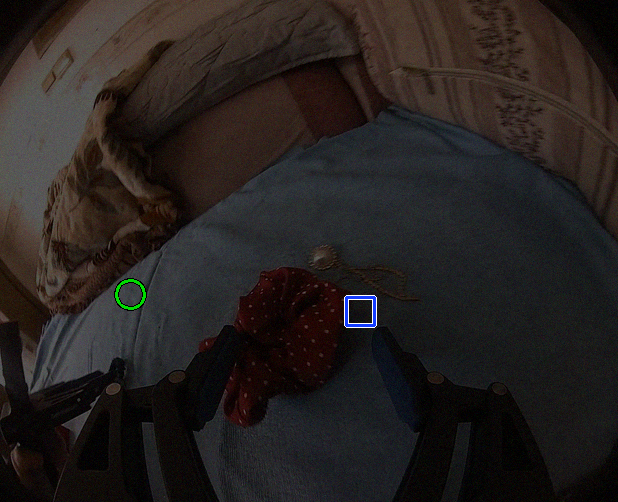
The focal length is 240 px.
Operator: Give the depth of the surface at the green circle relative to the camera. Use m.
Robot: 0.304 meters
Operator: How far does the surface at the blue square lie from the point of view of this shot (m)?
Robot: 0.138 meters
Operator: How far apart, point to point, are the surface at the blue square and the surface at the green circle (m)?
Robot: 0.355 meters
